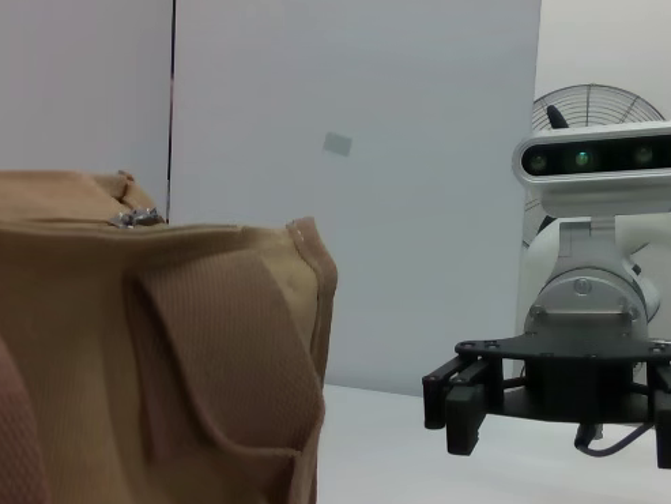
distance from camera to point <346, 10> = 88.7cm.
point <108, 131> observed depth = 83.3cm.
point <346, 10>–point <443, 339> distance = 36.8cm.
